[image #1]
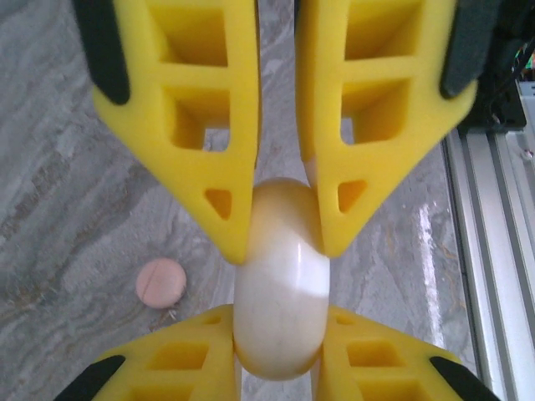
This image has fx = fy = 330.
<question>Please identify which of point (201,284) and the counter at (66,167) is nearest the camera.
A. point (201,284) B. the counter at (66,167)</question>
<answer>A. point (201,284)</answer>
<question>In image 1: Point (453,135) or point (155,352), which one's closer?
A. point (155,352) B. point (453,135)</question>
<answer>A. point (155,352)</answer>
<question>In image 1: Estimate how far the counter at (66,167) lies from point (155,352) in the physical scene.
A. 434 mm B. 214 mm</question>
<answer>A. 434 mm</answer>
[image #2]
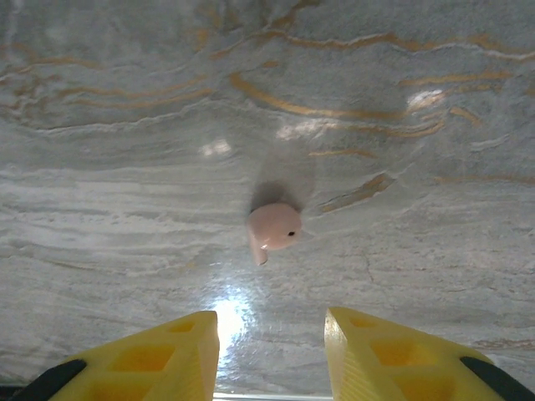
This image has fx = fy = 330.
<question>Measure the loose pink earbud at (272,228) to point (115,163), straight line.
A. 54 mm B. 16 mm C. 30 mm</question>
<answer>A. 54 mm</answer>
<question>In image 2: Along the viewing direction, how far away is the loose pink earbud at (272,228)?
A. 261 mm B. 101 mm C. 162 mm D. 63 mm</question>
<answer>B. 101 mm</answer>
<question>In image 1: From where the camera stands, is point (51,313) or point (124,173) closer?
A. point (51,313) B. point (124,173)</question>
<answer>A. point (51,313)</answer>
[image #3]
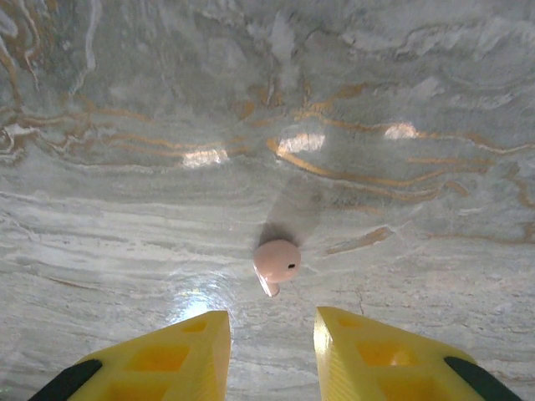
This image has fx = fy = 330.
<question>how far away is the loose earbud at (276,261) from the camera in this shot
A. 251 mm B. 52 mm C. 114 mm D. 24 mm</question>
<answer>C. 114 mm</answer>
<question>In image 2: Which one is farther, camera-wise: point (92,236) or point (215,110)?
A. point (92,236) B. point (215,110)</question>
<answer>A. point (92,236)</answer>
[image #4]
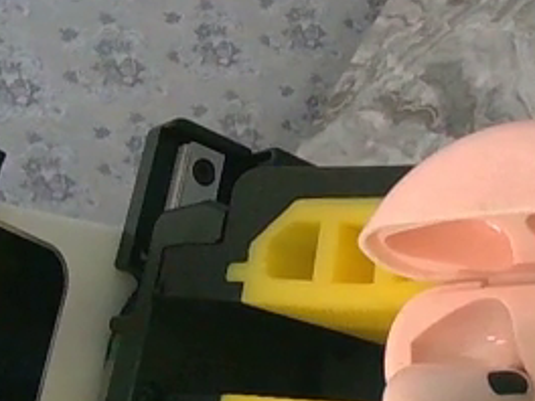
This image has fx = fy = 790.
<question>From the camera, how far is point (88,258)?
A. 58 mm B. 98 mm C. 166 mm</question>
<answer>C. 166 mm</answer>
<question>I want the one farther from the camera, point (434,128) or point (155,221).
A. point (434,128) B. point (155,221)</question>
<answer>A. point (434,128)</answer>
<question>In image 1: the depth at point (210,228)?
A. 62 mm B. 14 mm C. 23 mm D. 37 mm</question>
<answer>A. 62 mm</answer>
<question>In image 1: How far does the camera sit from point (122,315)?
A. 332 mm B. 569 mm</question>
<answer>A. 332 mm</answer>
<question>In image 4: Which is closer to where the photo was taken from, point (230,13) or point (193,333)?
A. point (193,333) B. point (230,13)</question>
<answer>A. point (193,333)</answer>
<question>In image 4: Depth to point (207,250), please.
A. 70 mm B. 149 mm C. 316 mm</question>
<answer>B. 149 mm</answer>
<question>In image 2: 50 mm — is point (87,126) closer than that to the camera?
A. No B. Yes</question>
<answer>A. No</answer>
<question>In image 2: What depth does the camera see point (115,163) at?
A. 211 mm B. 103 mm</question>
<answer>B. 103 mm</answer>
